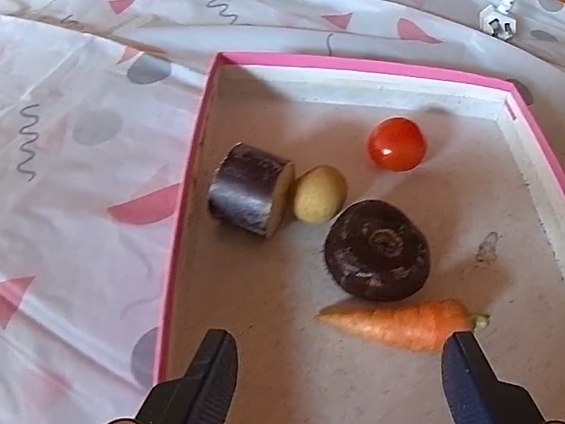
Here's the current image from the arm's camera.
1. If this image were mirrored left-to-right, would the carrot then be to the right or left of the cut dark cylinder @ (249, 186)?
Left
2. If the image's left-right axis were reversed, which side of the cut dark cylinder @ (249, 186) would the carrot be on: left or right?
Left
